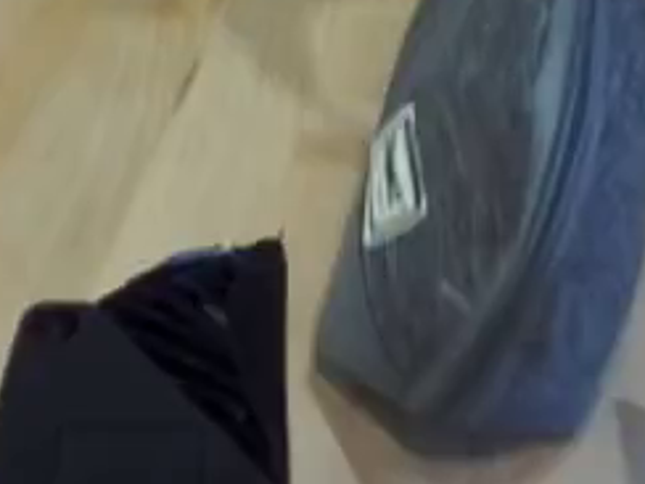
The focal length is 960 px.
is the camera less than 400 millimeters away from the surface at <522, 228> yes
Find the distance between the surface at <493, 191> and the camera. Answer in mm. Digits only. 212
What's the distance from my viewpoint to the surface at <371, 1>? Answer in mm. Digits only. 379
